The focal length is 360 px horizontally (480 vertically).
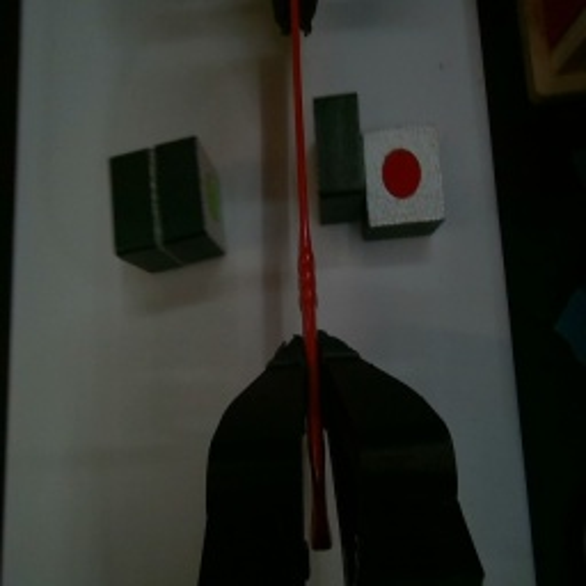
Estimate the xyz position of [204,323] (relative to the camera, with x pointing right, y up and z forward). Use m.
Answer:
(-0.055, -0.014, 0.217)

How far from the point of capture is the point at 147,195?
179mm

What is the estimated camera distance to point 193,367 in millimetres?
214

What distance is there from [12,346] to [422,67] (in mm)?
292

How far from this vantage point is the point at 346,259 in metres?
0.215

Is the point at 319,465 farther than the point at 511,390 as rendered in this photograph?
No

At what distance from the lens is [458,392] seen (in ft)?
0.659

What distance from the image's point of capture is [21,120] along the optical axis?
0.244 m

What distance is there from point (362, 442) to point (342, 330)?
138 mm

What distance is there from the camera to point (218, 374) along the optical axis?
0.212m

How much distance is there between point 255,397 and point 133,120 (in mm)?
210

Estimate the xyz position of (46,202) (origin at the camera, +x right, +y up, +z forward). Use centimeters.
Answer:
(-16.5, 4.5, 23.5)

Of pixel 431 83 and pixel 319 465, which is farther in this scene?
pixel 431 83

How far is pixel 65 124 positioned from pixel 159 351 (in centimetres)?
13.7

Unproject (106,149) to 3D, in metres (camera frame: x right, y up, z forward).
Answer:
(-0.127, 0.072, 0.238)

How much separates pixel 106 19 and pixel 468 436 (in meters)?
0.313

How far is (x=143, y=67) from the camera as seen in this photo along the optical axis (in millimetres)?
244

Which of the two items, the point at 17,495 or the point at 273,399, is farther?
the point at 17,495

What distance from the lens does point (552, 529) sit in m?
0.186

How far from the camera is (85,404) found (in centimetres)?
21.5
